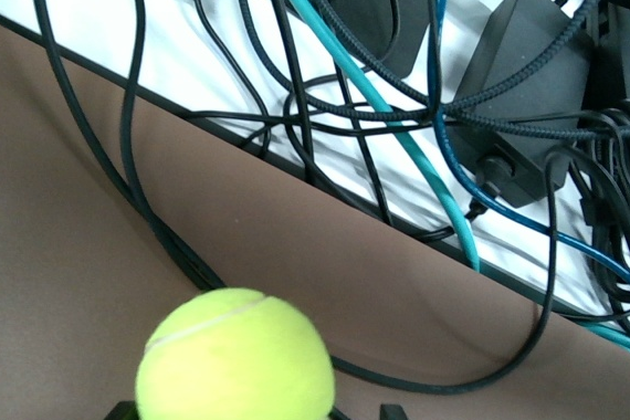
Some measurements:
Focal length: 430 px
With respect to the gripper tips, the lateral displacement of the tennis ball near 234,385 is 0.007 meters to the left.
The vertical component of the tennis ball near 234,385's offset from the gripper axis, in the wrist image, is 0.027 meters up.
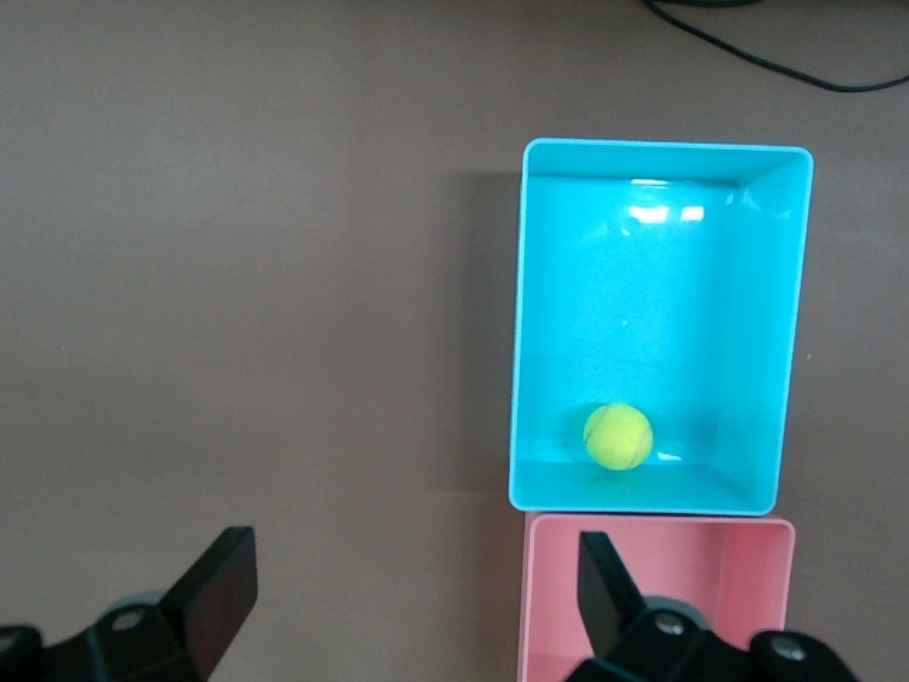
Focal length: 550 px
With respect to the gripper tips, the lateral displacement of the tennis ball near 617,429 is 0.169 meters to the right.
